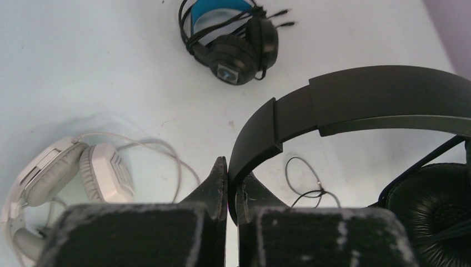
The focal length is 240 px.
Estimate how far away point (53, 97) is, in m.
0.45
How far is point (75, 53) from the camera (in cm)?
46.4
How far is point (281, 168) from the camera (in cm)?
50.0
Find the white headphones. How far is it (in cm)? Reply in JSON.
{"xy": [69, 158], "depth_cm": 35.7}
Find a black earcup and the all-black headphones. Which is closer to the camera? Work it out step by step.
Black earcup: at (233, 57), depth ≈ 41.8 cm
All-black headphones: at (381, 97), depth ≈ 7.1 cm
Comparison: 7.1 < 41.8
Answer: all-black headphones
